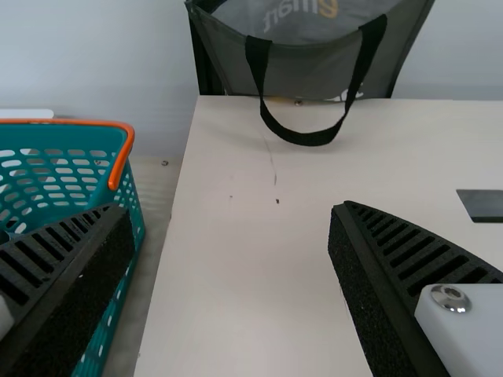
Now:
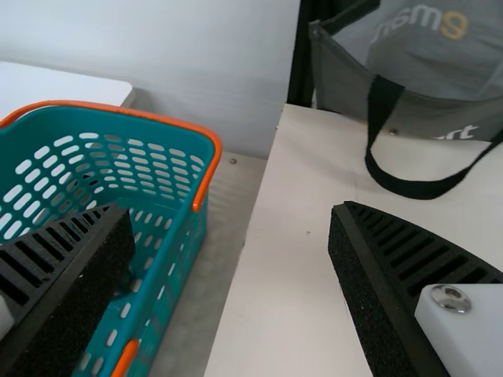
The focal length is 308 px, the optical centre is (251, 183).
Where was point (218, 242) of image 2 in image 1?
[159, 237]
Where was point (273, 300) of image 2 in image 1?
[204, 259]
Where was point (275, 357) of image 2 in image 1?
[211, 307]
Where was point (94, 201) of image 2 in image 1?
[23, 223]
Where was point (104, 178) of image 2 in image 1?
[31, 198]
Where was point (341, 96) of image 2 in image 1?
[242, 76]
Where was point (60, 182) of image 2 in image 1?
out of view
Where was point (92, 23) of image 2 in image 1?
out of view
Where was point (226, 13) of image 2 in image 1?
[132, 27]
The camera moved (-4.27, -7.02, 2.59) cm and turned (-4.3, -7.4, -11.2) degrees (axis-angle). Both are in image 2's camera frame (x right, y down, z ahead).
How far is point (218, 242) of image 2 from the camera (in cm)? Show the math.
Same point in image 1: (159, 237)
Lens distortion: small
Corrected for the turn = (159, 237) rotated by (4.3, 7.4, 11.2) degrees = (195, 198)
Shift in y = 198 - 242 = -44 px
Pixels from centre = 198 - 183 = 15 px
Depth = (focal length · move down - pixels from centre · move ahead) / shift = (308 · (-7.02) - 15 · 2.59) / (-44) = (-2162.16 - 38.85) / (-44) = -2201.01 / (-44) = 50.0 cm
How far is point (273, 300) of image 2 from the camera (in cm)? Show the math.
Same point in image 1: (204, 259)
Lens distortion: small
Corrected for the turn = (204, 259) rotated by (4.3, 7.4, 11.2) degrees = (233, 228)
Shift in y = 228 - 300 = -72 px
Pixels from centre = 228 - 183 = 45 px
Depth = (focal length · move down - pixels from centre · move ahead) / shift = (308 · (-7.02) - 45 · 2.59) / (-72) = (-2162.16 - 116.55) / (-72) = -2278.71 / (-72) = 31.6 cm
